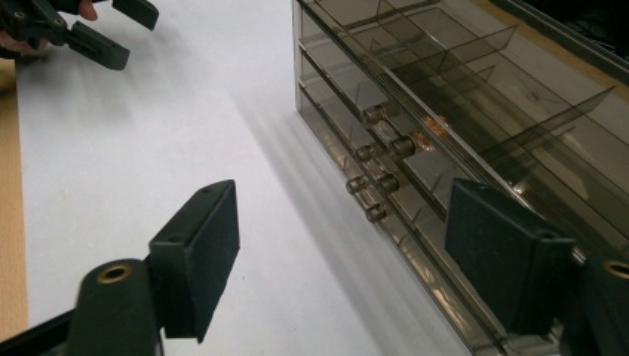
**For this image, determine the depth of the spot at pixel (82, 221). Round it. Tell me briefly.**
Approximately 23cm.

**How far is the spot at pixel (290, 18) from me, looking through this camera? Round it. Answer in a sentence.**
Its depth is about 38cm.

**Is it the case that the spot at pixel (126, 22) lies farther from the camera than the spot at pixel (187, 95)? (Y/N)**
Y

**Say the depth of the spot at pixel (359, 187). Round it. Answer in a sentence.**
It's 23cm away.

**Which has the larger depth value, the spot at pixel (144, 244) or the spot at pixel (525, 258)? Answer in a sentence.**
It's the spot at pixel (144, 244).

